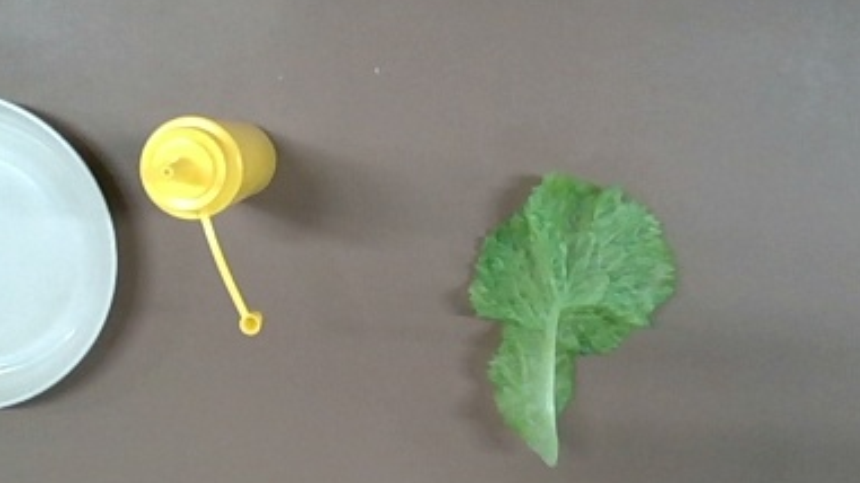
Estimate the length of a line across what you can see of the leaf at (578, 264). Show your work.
Physical size ~ 14.3 cm
Opposite edges: (494, 388), (626, 196)
Size in the image = sqrt((626 - 494)**2 + (388 - 196)**2) = 233 px
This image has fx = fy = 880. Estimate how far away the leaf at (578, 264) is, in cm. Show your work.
Distance from the camera = focal length * physical size / size in the image = 880 * 14.3 / 233 = 54.0 cm
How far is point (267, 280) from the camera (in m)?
0.554
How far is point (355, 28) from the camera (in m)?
0.532
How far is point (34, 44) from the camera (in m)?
0.536
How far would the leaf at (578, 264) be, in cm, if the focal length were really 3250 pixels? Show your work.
Distance from the camera = focal length * physical size / size in the image = 3250 * 14.3 / 233 = 199.5 cm
